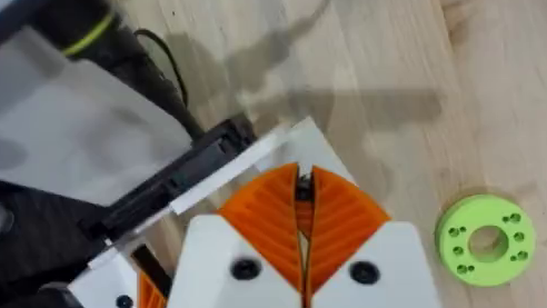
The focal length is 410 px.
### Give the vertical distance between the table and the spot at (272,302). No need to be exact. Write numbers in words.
twelve inches

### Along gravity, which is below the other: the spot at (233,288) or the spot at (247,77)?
the spot at (247,77)

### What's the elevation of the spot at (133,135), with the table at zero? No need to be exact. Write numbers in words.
nine inches

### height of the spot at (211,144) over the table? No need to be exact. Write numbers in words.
eight inches

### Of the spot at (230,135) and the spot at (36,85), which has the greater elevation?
the spot at (36,85)

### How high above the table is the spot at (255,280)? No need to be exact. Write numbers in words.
twelve inches

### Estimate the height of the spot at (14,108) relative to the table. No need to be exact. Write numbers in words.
eleven inches

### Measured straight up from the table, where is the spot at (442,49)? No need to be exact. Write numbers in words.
zero inches

